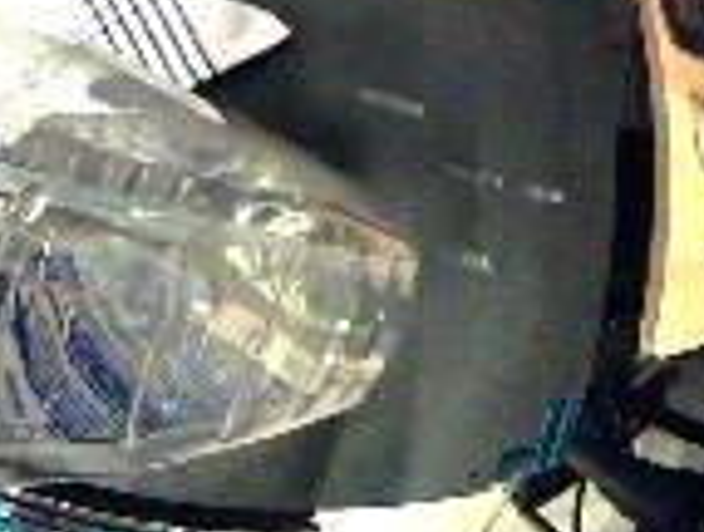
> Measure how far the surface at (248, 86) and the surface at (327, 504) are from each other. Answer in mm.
323 mm
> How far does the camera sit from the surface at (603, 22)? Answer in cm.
30.3 cm
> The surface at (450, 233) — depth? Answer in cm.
27.4 cm
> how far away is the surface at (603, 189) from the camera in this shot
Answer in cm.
31.9 cm
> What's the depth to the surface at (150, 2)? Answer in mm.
163 mm
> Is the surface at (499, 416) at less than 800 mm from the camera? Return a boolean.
true
